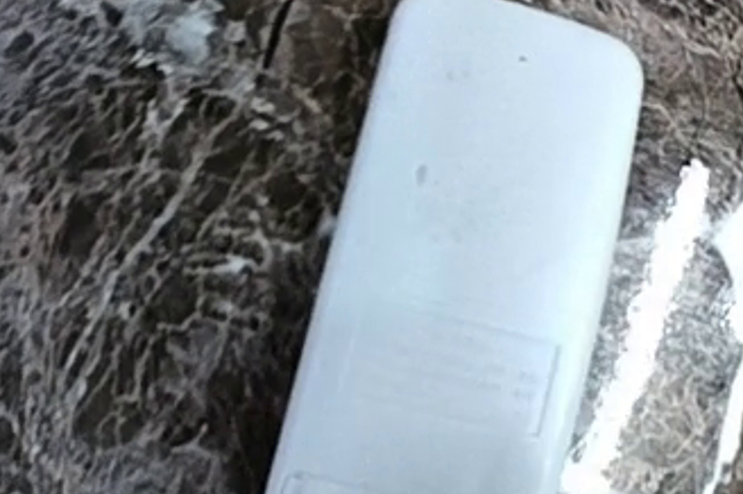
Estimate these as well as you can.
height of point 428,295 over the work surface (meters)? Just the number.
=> 0.019
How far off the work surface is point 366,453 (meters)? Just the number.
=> 0.018
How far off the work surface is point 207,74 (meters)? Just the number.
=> 0.000
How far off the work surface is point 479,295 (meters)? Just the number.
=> 0.019
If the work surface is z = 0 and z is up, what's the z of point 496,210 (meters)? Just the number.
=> 0.019
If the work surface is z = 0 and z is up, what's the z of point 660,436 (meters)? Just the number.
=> 0.000
